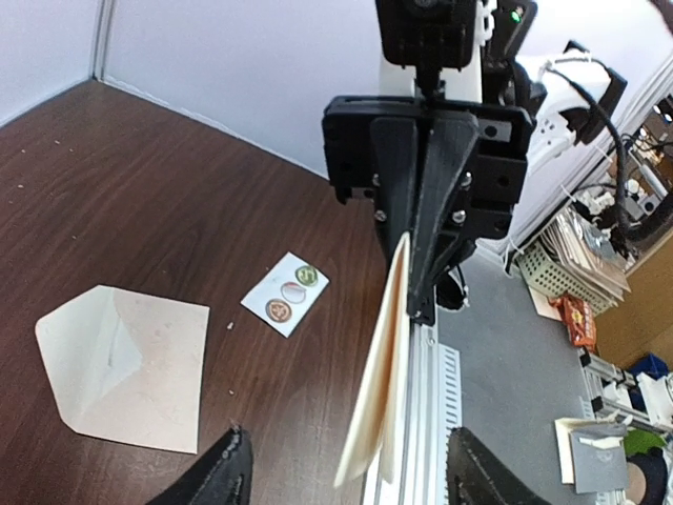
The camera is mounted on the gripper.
**Where would the envelope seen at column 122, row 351 land, top or bottom, once the image is given a quarter-turn clockwise?**
top

**If this image is rotated 90 degrees counterclockwise, would the envelope end up above or below the gripper?**
below

